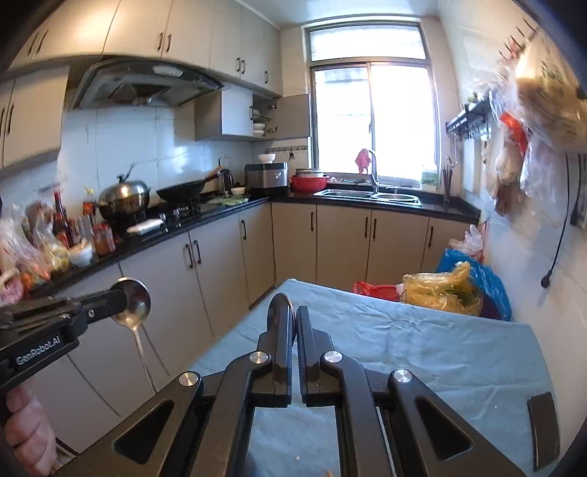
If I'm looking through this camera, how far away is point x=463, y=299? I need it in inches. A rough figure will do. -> 26in
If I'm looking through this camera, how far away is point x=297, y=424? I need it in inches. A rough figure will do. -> 9in
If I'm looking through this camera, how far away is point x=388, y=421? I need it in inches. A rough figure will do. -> 2in
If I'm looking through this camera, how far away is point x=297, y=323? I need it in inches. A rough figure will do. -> 4in
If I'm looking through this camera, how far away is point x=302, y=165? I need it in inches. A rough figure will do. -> 78in
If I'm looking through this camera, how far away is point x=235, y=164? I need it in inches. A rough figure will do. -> 77in
